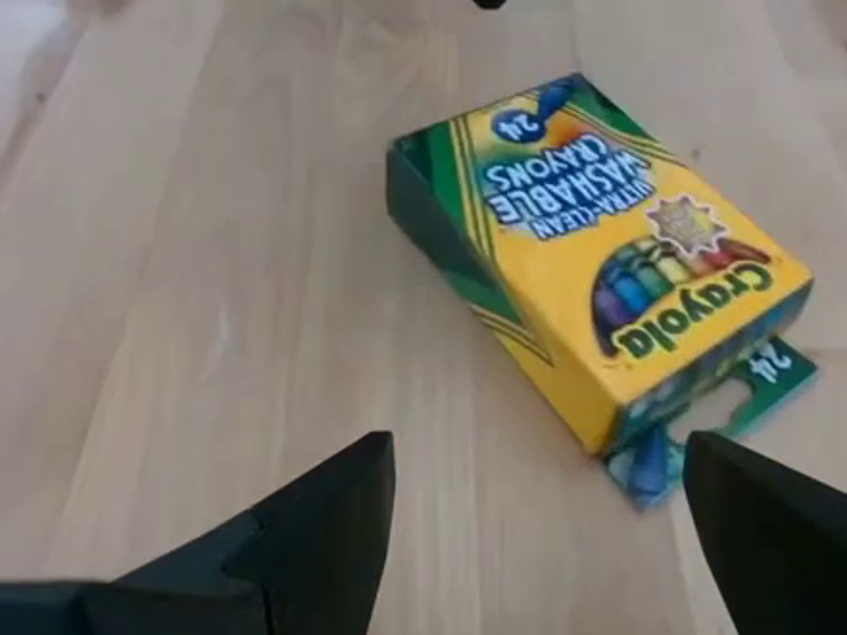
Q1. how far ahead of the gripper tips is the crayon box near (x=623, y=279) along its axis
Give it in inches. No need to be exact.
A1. 2 inches

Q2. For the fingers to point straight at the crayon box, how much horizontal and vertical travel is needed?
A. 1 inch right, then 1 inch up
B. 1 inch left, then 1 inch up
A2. A. 1 inch right, then 1 inch up

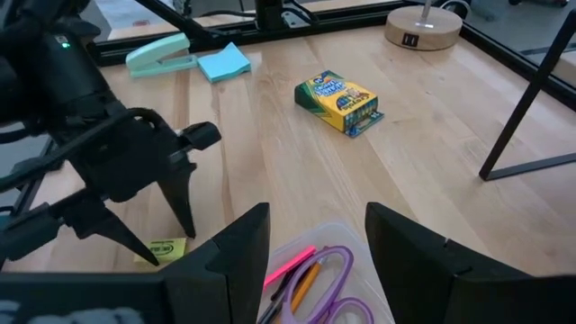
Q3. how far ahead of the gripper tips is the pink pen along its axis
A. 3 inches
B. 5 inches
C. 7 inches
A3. B. 5 inches

